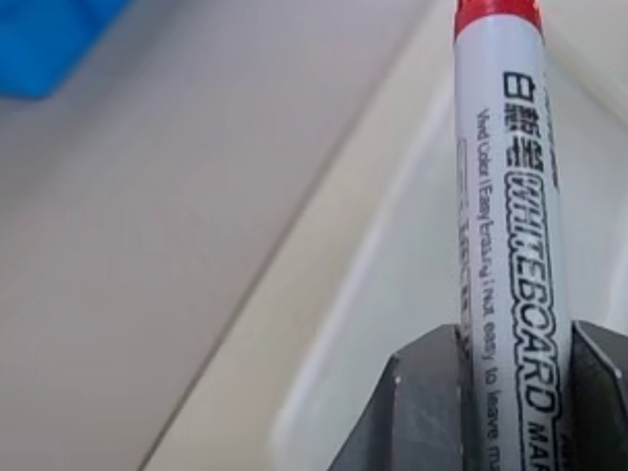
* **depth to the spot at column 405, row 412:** 7.3 centimetres
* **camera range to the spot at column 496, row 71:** 11.3 centimetres
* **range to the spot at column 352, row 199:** 34.1 centimetres
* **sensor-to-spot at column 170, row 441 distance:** 28.5 centimetres
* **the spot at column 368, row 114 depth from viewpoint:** 37.5 centimetres
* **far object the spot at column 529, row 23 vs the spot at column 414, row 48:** the spot at column 414, row 48
